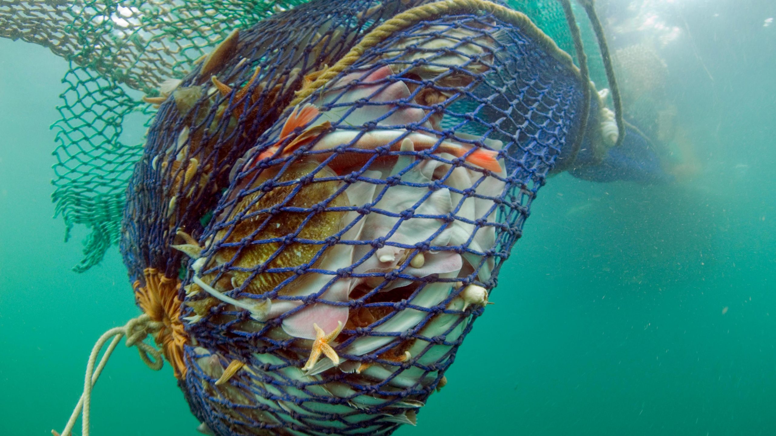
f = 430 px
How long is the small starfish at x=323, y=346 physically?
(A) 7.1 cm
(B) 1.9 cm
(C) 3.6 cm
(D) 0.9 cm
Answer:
(A)
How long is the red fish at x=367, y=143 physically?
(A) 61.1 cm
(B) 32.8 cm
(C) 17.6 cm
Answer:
(B)
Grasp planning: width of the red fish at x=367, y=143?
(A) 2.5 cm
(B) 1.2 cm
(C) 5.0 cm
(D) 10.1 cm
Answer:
(C)
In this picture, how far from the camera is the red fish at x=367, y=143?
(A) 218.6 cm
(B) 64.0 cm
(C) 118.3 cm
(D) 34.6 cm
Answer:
(B)
